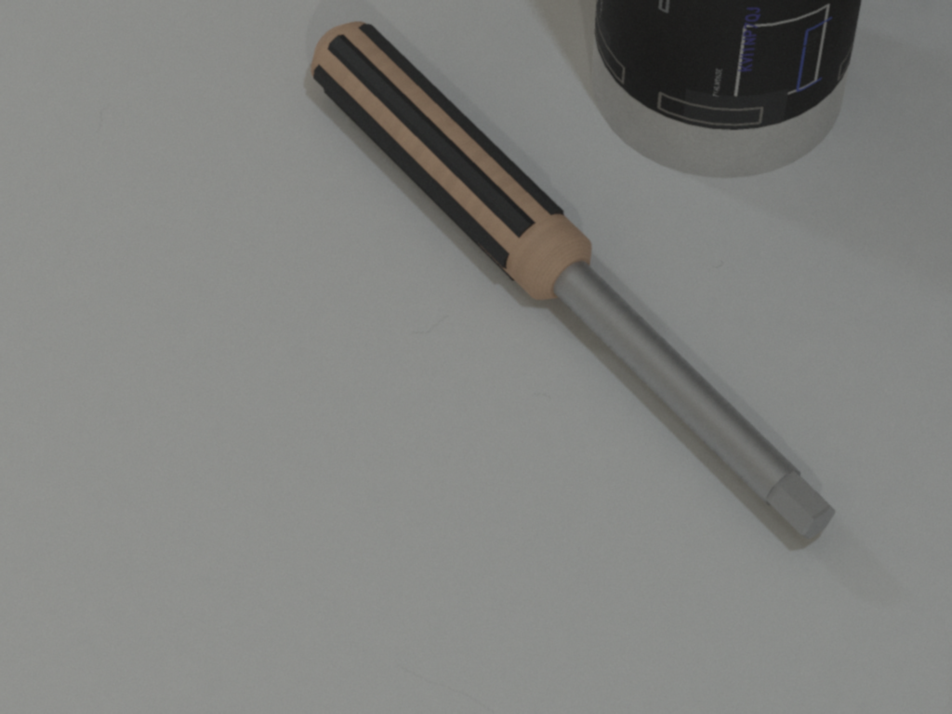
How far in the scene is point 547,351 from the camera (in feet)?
1.77

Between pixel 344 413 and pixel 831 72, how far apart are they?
0.392 ft

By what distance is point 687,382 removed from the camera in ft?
1.70

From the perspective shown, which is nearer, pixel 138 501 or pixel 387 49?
pixel 138 501

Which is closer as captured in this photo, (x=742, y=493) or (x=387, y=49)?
(x=742, y=493)

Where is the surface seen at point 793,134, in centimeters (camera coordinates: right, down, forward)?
(6.4, -4.5, 56.0)

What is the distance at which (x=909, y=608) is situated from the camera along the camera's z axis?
0.51 metres

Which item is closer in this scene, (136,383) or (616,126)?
(136,383)

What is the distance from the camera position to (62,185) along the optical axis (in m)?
0.56

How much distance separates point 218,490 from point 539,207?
0.08 meters

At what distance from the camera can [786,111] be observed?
55.2 cm

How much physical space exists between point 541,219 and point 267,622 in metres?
0.10

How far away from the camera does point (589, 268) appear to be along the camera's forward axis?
536 millimetres

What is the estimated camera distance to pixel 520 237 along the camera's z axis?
537 mm

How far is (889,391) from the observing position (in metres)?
0.54

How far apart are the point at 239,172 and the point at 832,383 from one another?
0.13 m

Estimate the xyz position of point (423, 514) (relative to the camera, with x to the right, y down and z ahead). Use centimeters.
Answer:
(-1.0, 2.9, 51.6)
